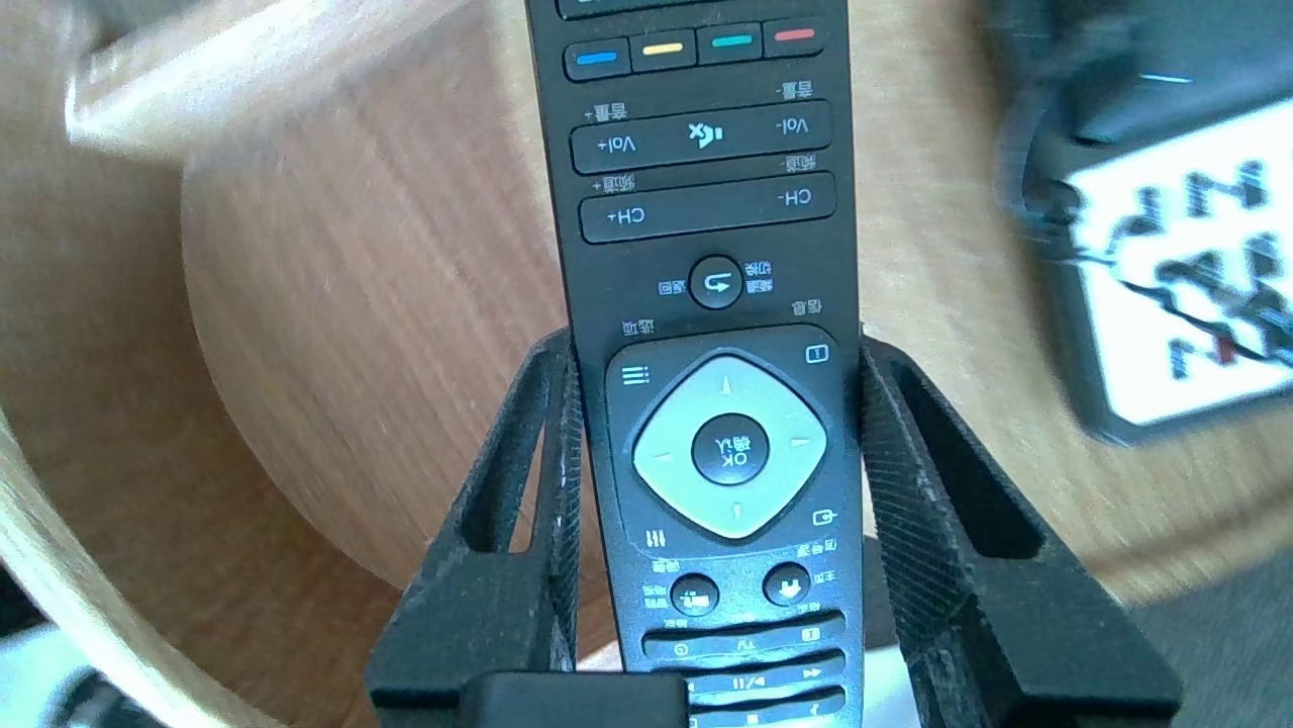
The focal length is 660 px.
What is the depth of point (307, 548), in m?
0.290
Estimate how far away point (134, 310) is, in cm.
25.4
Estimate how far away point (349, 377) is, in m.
0.300
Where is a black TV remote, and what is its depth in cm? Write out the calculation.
Pixel: (698, 109)
Opposite edges: (578, 367), (857, 357)
Size in the image = √((857 − 578)² + (367 − 357)²) = 279 px
Actual size ≈ 4.8 cm
Depth = focal length × actual size ÷ size in the image = 660 × 4.8 ÷ 279 = 11.4 cm
